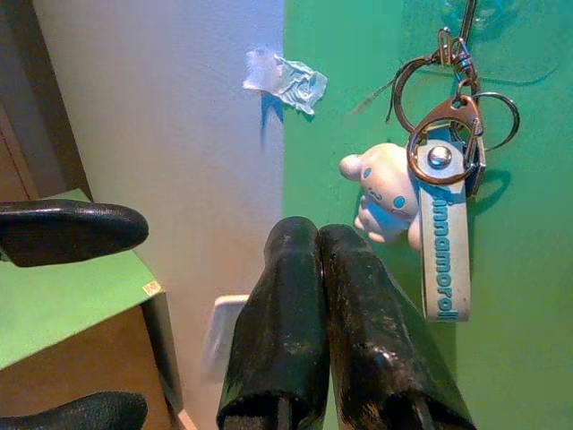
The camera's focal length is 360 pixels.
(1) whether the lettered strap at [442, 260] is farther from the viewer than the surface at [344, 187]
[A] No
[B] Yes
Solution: A
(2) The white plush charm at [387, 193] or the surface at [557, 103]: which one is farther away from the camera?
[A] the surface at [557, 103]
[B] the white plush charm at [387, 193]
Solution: B
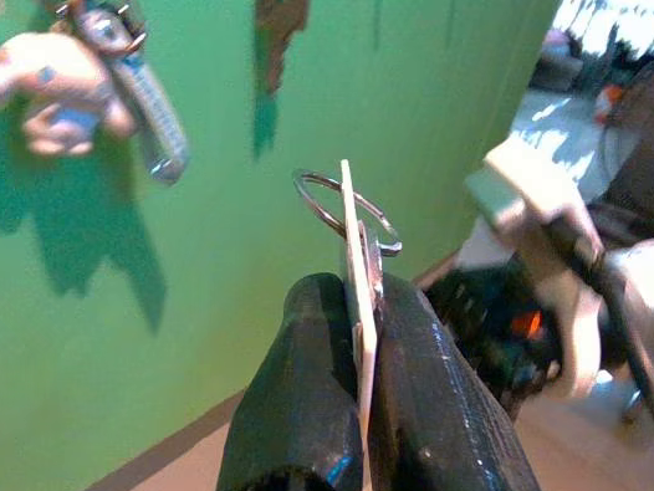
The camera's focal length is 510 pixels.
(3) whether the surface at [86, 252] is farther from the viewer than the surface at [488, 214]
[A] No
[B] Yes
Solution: B
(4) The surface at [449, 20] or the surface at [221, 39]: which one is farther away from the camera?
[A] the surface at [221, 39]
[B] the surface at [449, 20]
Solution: B
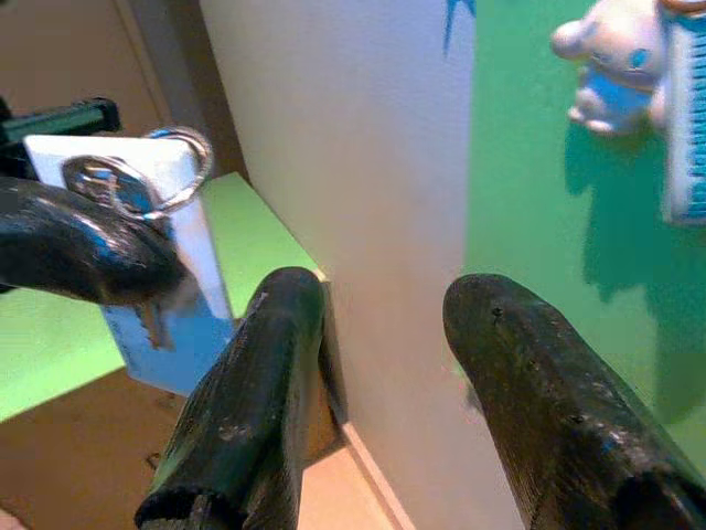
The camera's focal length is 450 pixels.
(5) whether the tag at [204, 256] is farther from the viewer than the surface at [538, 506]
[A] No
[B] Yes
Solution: B
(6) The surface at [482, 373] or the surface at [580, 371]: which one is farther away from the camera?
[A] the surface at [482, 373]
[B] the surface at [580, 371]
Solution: A
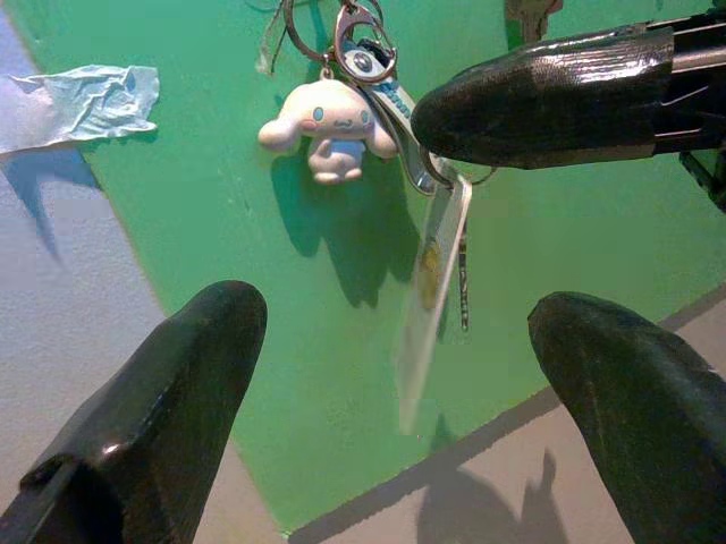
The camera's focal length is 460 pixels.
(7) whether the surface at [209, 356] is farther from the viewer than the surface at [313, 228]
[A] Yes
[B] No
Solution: B
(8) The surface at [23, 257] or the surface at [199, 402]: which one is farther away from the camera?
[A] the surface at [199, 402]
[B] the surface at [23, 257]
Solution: B
